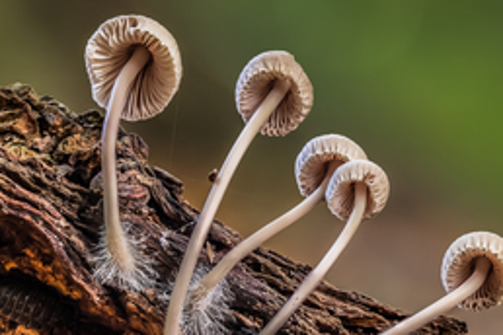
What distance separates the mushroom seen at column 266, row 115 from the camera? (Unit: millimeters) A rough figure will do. 97 millimeters
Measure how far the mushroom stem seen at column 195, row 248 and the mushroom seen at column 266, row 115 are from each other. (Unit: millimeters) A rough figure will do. 24 millimeters
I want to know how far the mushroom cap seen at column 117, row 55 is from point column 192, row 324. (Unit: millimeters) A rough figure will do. 42 millimeters
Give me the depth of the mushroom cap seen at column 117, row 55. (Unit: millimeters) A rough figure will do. 92 millimeters
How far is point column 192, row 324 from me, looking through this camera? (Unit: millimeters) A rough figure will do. 95 millimeters
